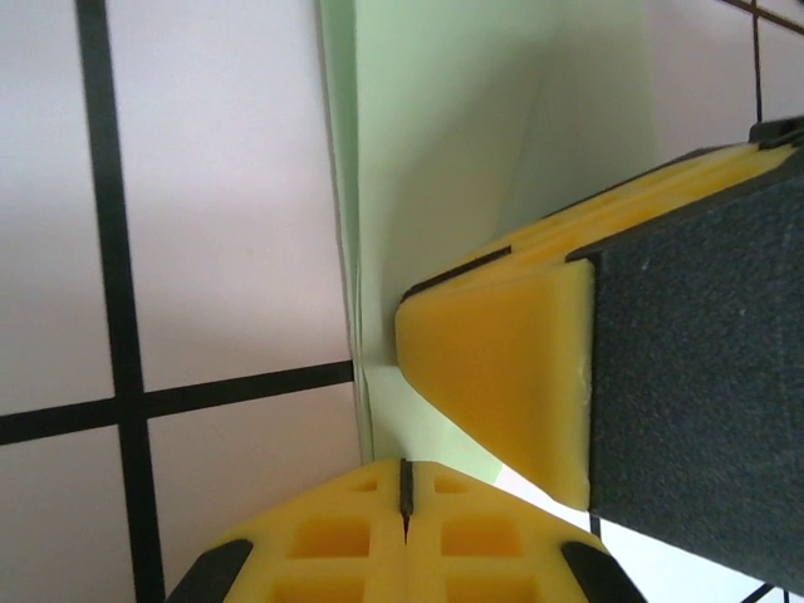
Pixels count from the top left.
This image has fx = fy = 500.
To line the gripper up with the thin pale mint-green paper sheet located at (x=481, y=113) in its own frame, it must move 6 centimetres up.
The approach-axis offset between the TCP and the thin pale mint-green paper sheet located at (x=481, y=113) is 5 centimetres.
